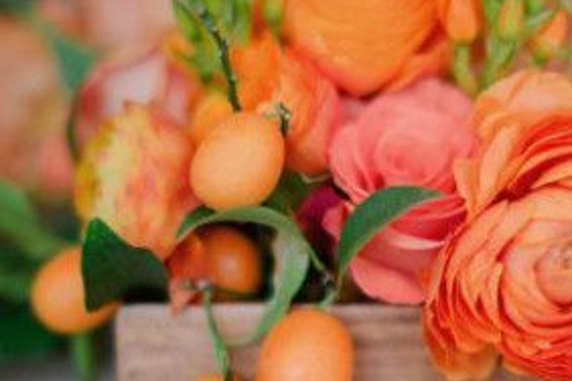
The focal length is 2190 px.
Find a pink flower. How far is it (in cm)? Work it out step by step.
Position in the image: (398, 161)
Edge pixels: (384, 300), (420, 82)
Apparent size = √((420 − 384)² + (300 − 82)²) = 221 px
Physical size ≈ 6.0 cm
Distance from the camera = focal length × physical size / apparent size = 2190 × 6.0 / 221 = 59.5 cm
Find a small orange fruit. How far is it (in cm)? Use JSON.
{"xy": [305, 367], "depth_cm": 57.5}
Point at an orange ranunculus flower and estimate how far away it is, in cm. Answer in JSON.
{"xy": [570, 248], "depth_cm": 55.7}
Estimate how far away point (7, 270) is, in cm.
69.4
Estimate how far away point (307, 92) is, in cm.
59.6
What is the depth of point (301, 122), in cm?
59.3
